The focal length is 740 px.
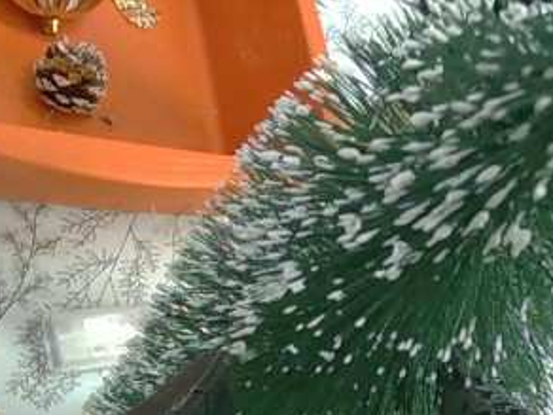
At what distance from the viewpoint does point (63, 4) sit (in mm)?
491

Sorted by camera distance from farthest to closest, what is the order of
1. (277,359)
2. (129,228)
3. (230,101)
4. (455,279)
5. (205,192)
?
1. (230,101)
2. (129,228)
3. (205,192)
4. (277,359)
5. (455,279)

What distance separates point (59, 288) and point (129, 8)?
234 mm

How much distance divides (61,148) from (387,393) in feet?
0.806

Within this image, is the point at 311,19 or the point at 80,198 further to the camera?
the point at 311,19

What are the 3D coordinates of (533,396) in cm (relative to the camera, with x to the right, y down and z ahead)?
(5.5, 4.0, 15.0)

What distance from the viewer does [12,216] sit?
17.61 inches

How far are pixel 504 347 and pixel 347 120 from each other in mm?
56

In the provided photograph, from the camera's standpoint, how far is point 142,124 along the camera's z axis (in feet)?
1.711

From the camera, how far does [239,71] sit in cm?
55.0

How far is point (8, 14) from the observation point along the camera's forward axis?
0.509 meters

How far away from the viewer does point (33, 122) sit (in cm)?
47.6

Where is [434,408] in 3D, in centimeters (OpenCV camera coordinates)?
(3.5, 4.4, 15.8)

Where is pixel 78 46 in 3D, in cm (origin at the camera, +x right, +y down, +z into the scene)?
(-12.1, -9.8, 47.8)

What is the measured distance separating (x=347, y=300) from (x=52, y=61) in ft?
1.208

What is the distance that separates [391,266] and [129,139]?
394 mm

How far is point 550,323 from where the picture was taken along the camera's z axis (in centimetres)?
14.1

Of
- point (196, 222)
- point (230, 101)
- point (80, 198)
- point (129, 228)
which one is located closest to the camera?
point (80, 198)

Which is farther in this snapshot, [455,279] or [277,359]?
[277,359]

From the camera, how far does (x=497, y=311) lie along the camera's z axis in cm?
14.0

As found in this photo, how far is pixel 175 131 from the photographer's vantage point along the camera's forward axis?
0.533 m

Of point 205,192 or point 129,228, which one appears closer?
point 205,192
